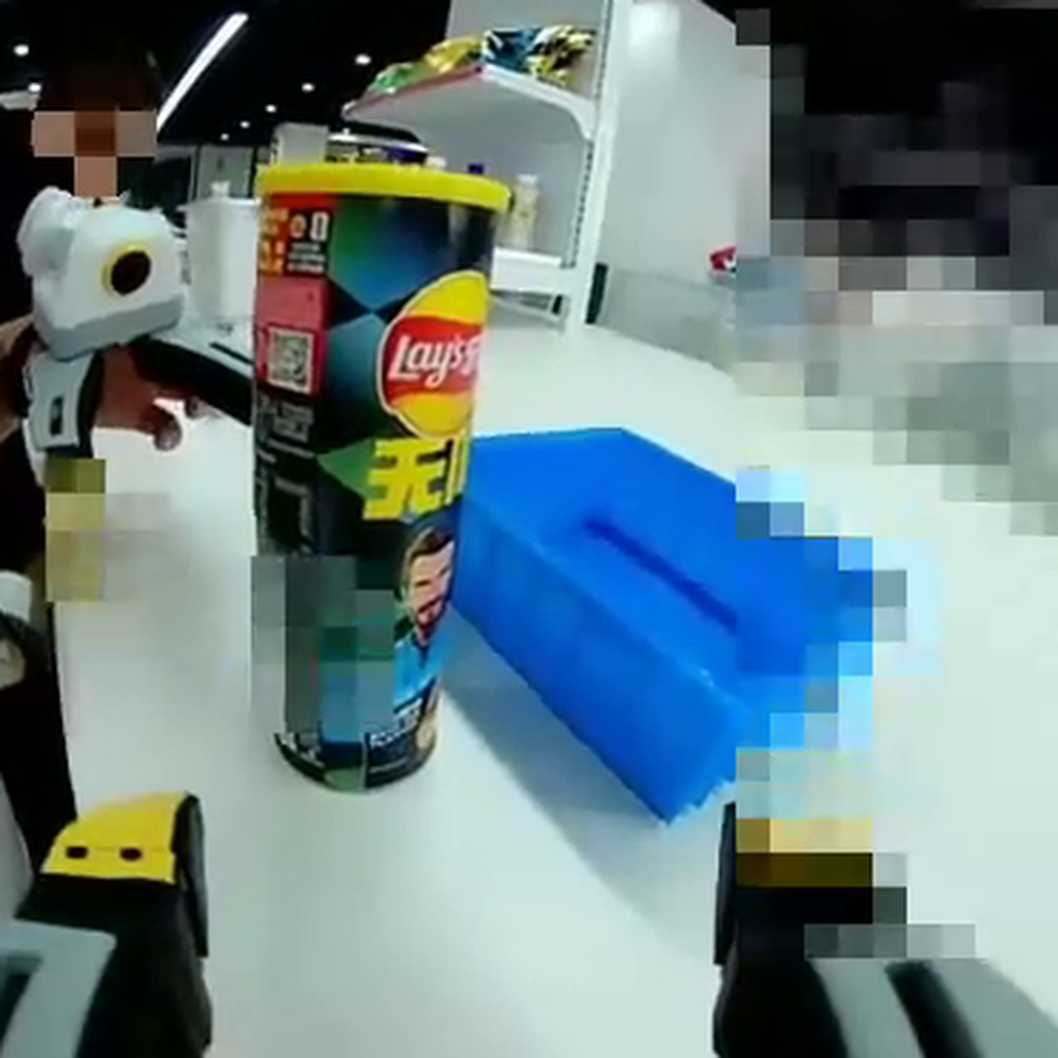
Query: Is the can small enough across to fit a 3 centimeters opening? Answer yes or no.
Result: no
